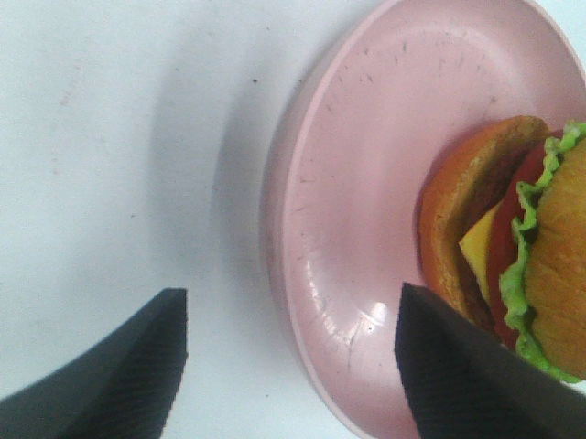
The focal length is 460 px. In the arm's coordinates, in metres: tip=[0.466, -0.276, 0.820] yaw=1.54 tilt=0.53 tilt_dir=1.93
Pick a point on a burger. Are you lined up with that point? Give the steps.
Burger: pixel (522, 247)
Spot straight below the gripper: (208, 255)
Offset right in the image ≈ 0.100 m
Offset up in the image ≈ 0.006 m
Image right, in the arm's axes = (cos(yaw), sin(yaw)) = (cos(1.54), sin(1.54)) = (0.031, 1.000)
Image up, in the arm's axes = (-sin(yaw), cos(yaw)) = (-1.000, 0.031)
Move = offset right × image right + offset up × image up = 0.100 × (0.031, 1.000) + 0.006 × (-1.000, 0.031) = (-0.003, 0.100) m
Target = tip + move = (0.466, -0.276) + (-0.003, 0.100) = (0.463, -0.176) m
Length of the move = √((-0.003)² + 0.100²) = 0.100 m
Lined up (within 0.02 m)? 0.100 ≥ 0.02, so no
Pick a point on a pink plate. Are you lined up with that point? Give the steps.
Pink plate: pixel (366, 155)
Spot straight below the gripper: (208, 255)
Offset right in the image ≈ 0.074 m
Offset up in the image ≈ 0.036 m
Image right, in the arm's axes = (cos(yaw), sin(yaw)) = (cos(1.54), sin(1.54)) = (0.031, 1.000)
Image up, in the arm's axes = (-sin(yaw), cos(yaw)) = (-1.000, 0.031)
Move = offset right × image right + offset up × image up = 0.074 × (0.031, 1.000) + 0.036 × (-1.000, 0.031) = (-0.034, 0.075) m
Target = tip + move = (0.466, -0.276) + (-0.034, 0.075) = (0.432, -0.201) m
Length of the move = √((-0.034)² + 0.075²) = 0.082 m
Lined up (within 0.02 m)? 0.082 ≥ 0.02, so no
